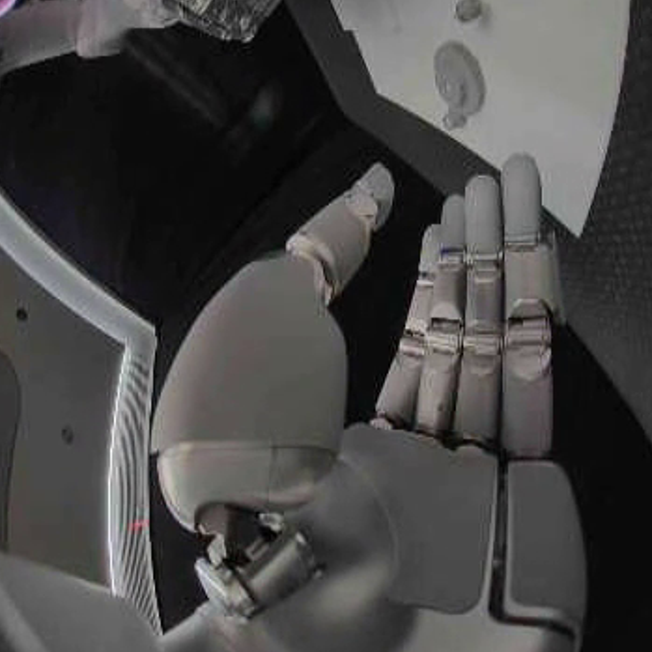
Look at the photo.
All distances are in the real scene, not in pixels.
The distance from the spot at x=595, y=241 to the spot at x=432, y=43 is 21.5 centimetres.
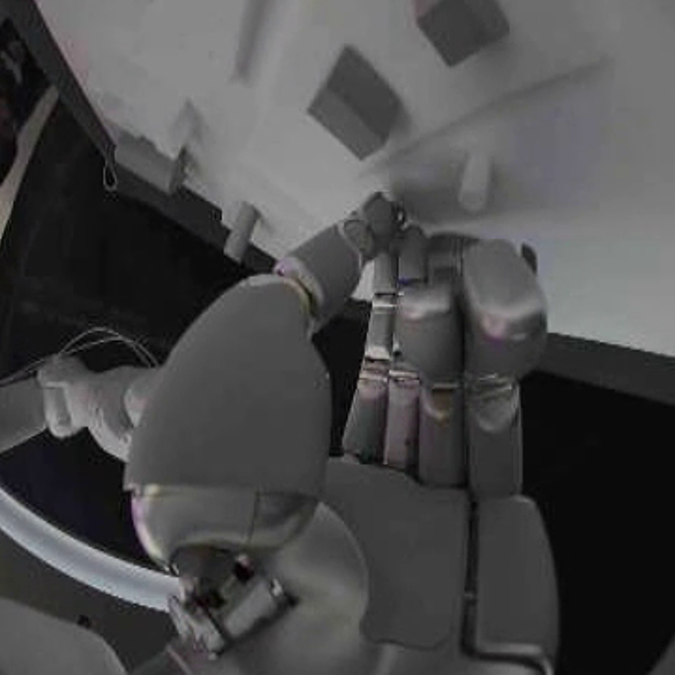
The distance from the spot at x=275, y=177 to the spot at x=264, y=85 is 7.1 centimetres.
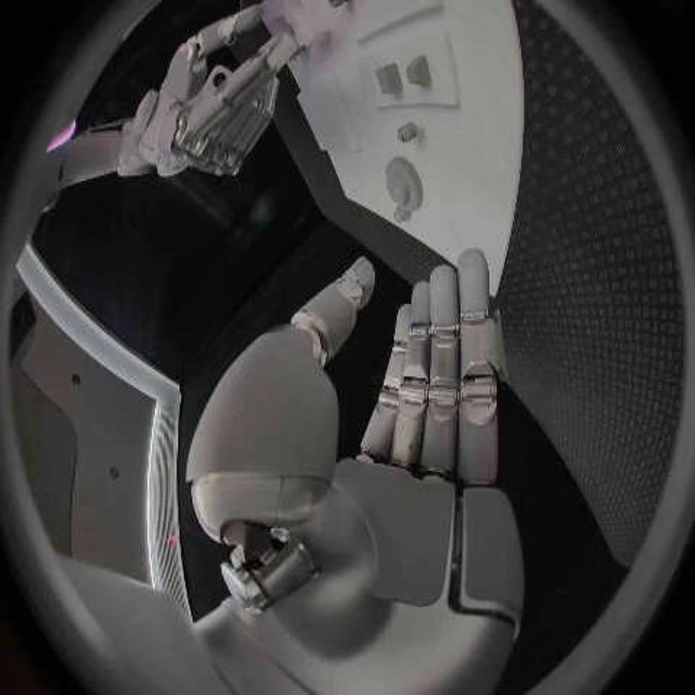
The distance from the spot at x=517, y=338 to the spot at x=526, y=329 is 2.7 centimetres.
